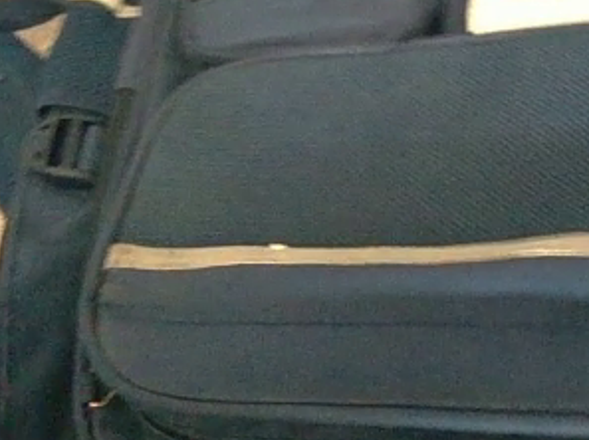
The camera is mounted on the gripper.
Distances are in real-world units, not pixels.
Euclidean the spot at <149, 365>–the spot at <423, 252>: 3.5 in.
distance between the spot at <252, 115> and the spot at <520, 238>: 4.4 in.
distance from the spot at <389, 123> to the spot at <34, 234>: 5.7 in.
